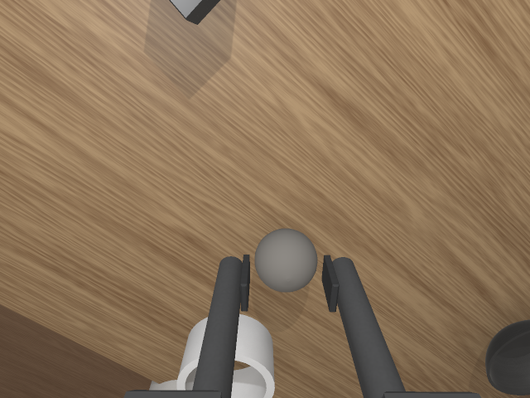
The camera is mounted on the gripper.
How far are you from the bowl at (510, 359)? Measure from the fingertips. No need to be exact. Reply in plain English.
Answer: Around 39 centimeters to the bowl.
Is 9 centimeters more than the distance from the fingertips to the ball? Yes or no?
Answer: No.
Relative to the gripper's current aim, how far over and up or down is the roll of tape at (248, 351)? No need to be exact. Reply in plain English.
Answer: Move 2 centimeters left and 18 centimeters down to align with the roll of tape.
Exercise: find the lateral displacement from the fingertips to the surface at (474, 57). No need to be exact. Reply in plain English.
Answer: Estimate: 14 centimeters right.
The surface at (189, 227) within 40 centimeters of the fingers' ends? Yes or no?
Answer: Yes.
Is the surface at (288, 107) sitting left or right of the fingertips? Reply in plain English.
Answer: That's right.
